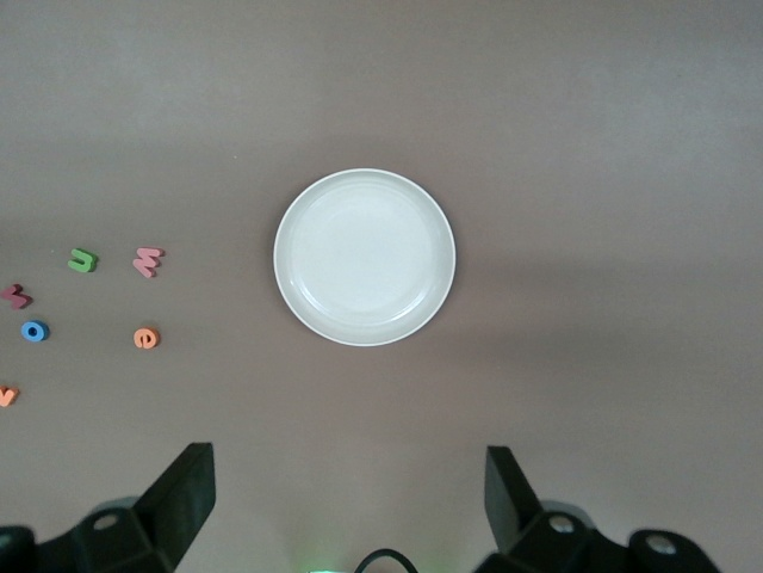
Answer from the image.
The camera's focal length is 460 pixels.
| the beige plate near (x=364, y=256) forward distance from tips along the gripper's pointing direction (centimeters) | 37 |
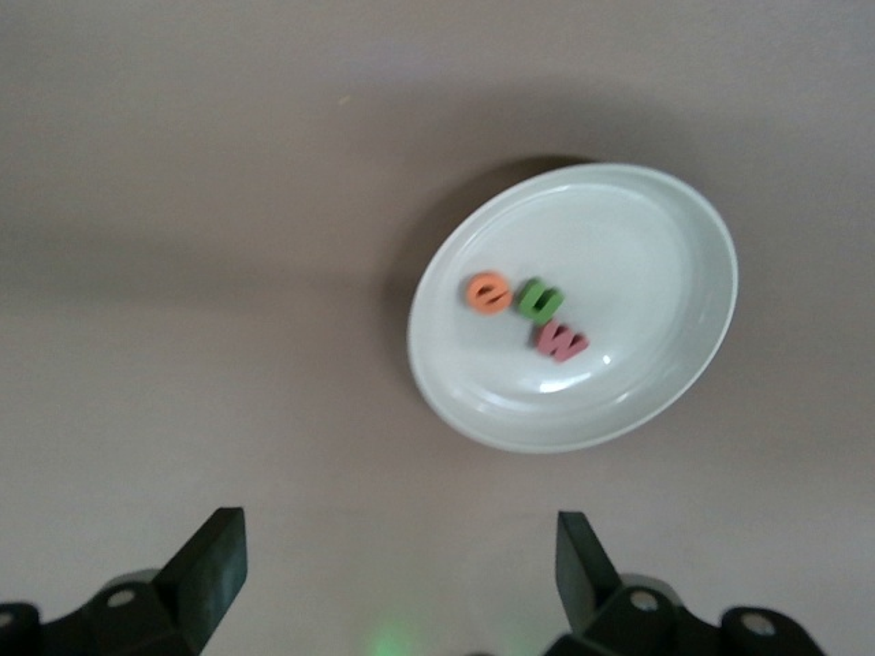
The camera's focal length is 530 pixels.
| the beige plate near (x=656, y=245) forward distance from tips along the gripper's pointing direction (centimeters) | 16 |
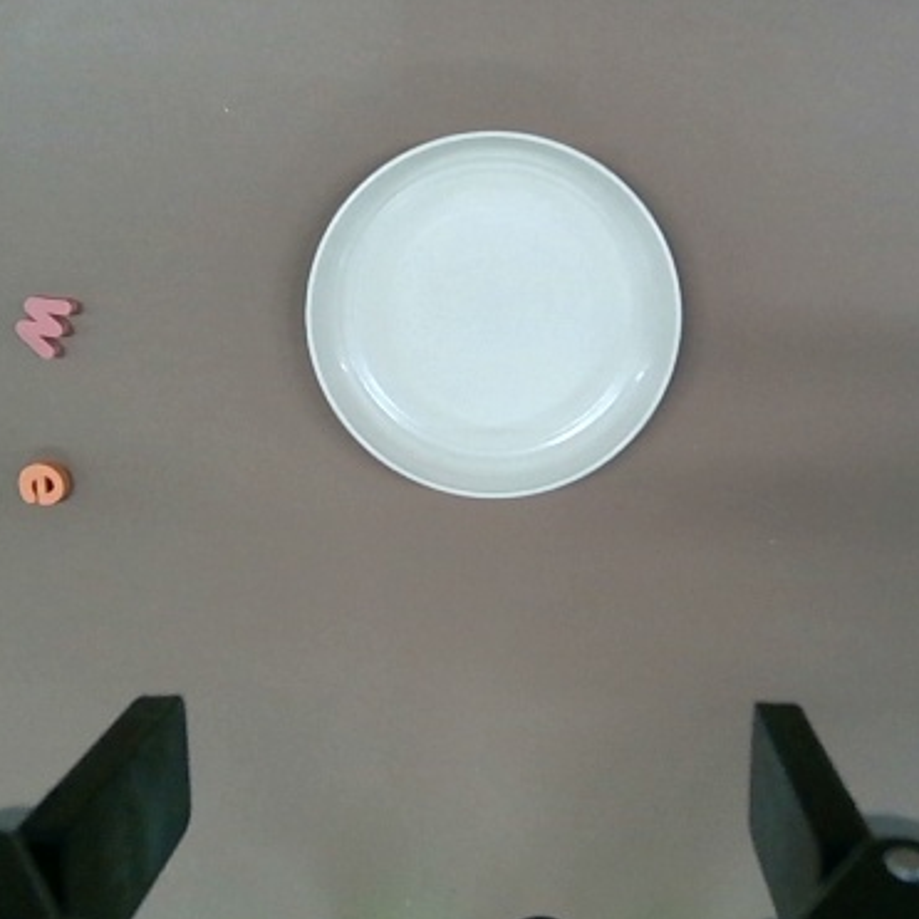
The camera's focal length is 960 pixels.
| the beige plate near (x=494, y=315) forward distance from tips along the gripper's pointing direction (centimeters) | 37 |
